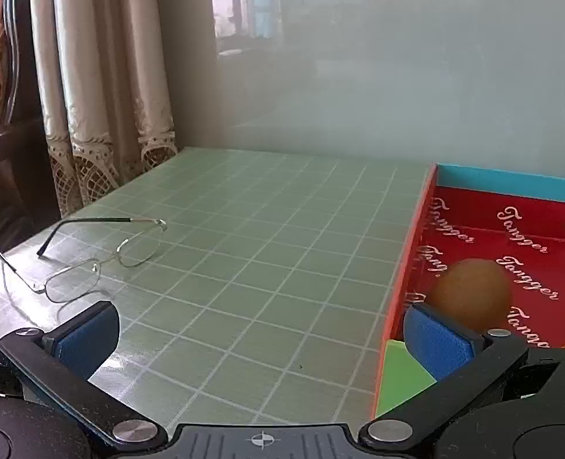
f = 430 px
the box at (403, 282) further than 20 inches from cam
A: No
B: Yes
A
the green checked table at (263, 241) further than 9 inches from cam
A: No
B: Yes
B
the brown round fruit at (472, 290) further than 6.6 inches from cam
A: Yes
B: No
A
the spot at (299, 4) further than 10 inches from cam
A: No
B: Yes
B
the spot at (100, 247) further than 23 inches from cam
A: No
B: Yes
A
